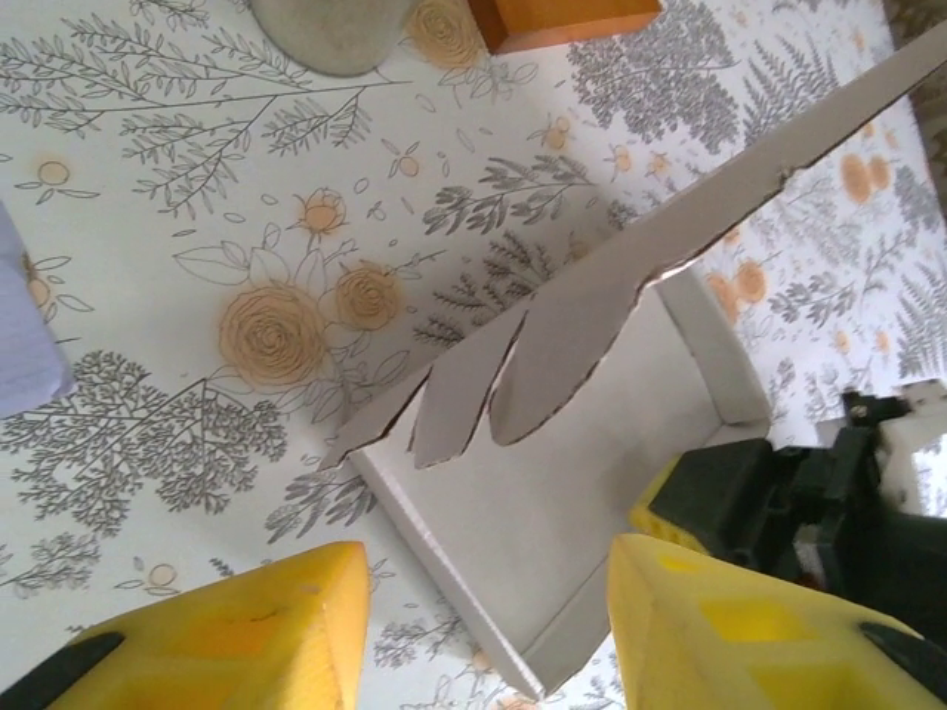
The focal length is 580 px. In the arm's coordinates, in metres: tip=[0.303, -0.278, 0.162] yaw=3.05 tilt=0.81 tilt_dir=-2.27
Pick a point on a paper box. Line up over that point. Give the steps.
Paper box: at (508, 494)
Where the gripper would land: (291, 511)
Gap right in the picture ~ 0.096 m
Gap up in the picture ~ 0.003 m
Picture right, in the arm's axes = (cos(yaw), sin(yaw)) = (cos(3.05), sin(3.05)) = (-0.996, 0.091)
Picture up, in the arm's axes = (-sin(yaw), cos(yaw)) = (-0.091, -0.996)
Move = gap right * picture right + gap up * picture up = 0.096 * (-0.996, 0.091) + 0.003 * (-0.091, -0.996) = (-0.096, 0.006) m
Target = tip + move = (0.303, -0.278) + (-0.096, 0.006) = (0.207, -0.272) m
Length of the move = sqrt((-0.096)**2 + 0.006**2) = 0.096 m
Lined up before the move (within 0.02 m)? 0.096 >= 0.02, so no
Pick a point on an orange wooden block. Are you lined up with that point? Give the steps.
Orange wooden block: at (514, 25)
Where the gripper would land: (291, 511)
Gap right in the picture ~ 0.088 m
Gap up in the picture ~ 0.224 m
Picture right, in the arm's axes = (cos(yaw), sin(yaw)) = (cos(3.05), sin(3.05)) = (-0.996, 0.091)
Picture up, in the arm's axes = (-sin(yaw), cos(yaw)) = (-0.091, -0.996)
Move = gap right * picture right + gap up * picture up = 0.088 * (-0.996, 0.091) + 0.224 * (-0.091, -0.996) = (-0.108, -0.215) m
Target = tip + move = (0.303, -0.278) + (-0.108, -0.215) = (0.195, -0.493) m
Length of the move = sqrt((-0.108)**2 + (-0.215)**2) = 0.241 m
Lined up (within 0.02 m)? 0.241 >= 0.02, so no
